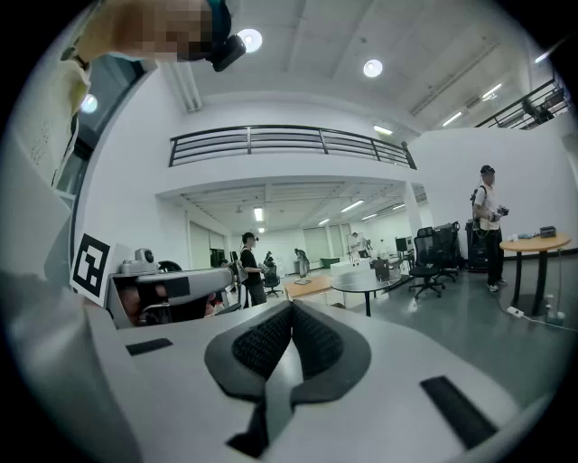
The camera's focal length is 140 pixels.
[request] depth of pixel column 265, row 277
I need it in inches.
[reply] 180.9 inches
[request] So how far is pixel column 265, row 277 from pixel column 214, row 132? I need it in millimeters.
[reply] 4375 millimeters
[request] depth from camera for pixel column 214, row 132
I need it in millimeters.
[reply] 2185 millimeters
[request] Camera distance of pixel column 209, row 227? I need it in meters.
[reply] 4.097 meters
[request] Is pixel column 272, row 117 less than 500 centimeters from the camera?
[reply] yep
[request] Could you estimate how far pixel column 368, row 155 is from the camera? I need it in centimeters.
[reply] 295.6 centimeters
